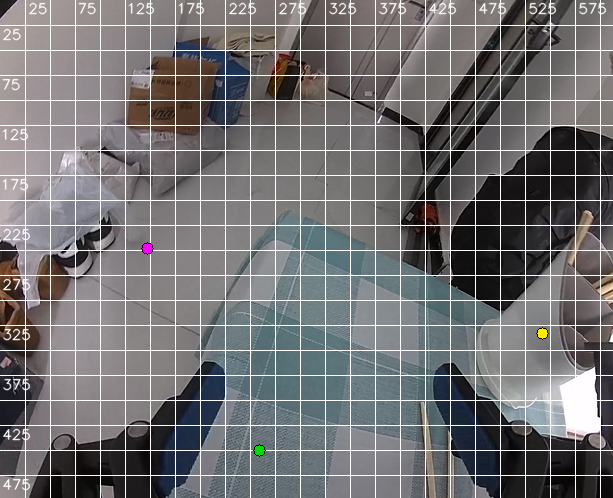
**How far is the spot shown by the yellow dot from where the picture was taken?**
Approx. 19.0 centimetres.

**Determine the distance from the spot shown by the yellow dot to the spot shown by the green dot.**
Approx. 24.3 centimetres.

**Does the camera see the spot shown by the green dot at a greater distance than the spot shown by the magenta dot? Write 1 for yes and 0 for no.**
0

